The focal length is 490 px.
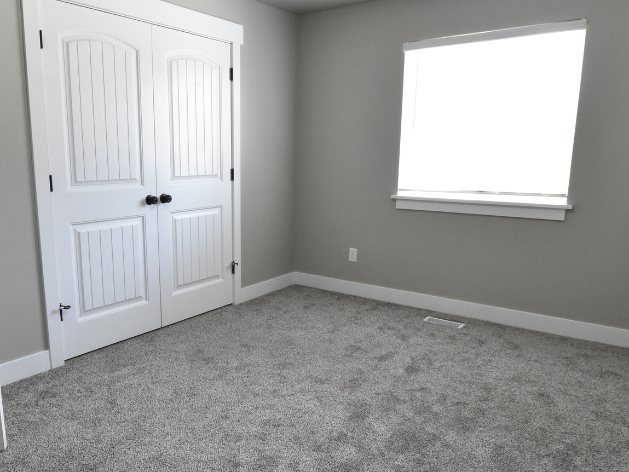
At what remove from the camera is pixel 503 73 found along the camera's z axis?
12.5ft

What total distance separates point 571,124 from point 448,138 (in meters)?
0.83

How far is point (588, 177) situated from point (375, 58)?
1854mm

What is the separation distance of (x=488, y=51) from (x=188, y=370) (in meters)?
3.10

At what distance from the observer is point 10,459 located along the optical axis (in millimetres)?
1931

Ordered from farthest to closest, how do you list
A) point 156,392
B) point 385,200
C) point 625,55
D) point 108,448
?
1. point 385,200
2. point 625,55
3. point 156,392
4. point 108,448

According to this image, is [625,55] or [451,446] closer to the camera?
[451,446]

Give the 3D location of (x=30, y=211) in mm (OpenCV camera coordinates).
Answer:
(-1618, -138, 2645)

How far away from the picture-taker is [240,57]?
4013 mm

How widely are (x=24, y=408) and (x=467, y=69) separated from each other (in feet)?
12.2

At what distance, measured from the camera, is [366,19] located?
427 cm

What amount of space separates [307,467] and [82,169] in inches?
84.1

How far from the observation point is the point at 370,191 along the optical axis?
4.44 m

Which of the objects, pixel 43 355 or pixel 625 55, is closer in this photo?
pixel 43 355

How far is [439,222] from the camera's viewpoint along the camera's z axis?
4.15 metres

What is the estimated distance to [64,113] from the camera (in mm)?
2758

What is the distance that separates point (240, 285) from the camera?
4270 millimetres

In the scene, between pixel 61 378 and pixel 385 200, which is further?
pixel 385 200

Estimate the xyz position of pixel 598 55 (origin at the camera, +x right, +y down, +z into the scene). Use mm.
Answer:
(1799, -1158, 3468)

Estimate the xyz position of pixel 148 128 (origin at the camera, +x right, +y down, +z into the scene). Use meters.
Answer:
(-1.13, -0.72, 3.25)

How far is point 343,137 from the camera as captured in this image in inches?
178

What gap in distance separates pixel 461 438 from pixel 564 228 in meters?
1.98

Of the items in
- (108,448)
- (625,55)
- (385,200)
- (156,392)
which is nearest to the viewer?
(108,448)
